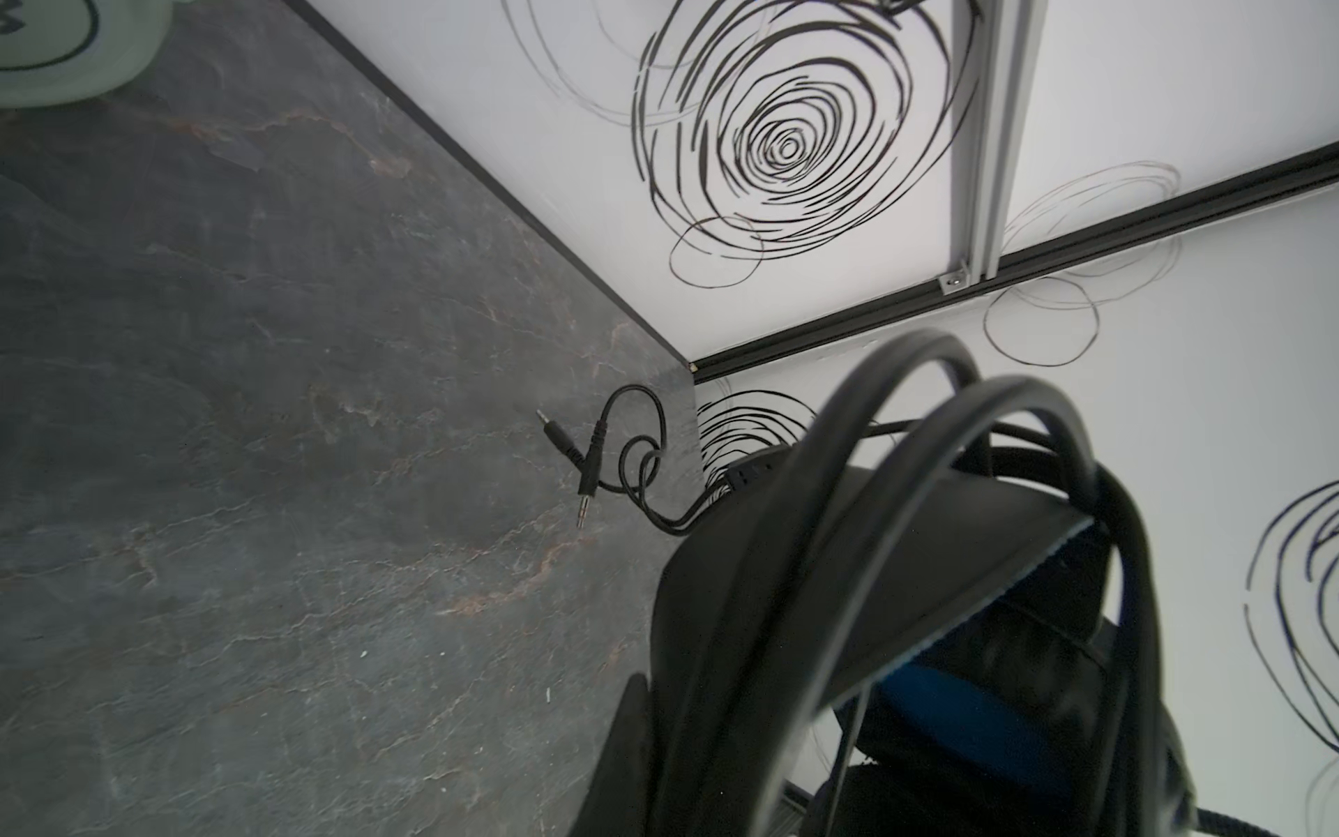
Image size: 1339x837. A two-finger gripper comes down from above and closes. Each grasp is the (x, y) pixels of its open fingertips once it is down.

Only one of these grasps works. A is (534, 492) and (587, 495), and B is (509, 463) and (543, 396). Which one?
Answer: A

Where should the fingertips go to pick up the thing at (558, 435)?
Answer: [[551, 509], [578, 442]]

